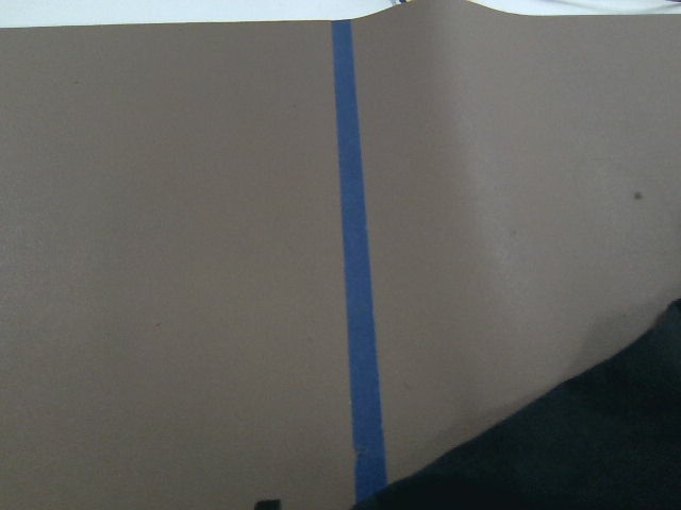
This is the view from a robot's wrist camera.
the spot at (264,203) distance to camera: 207 mm
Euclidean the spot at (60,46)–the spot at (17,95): 36 mm
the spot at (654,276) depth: 192 mm
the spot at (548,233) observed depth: 201 mm
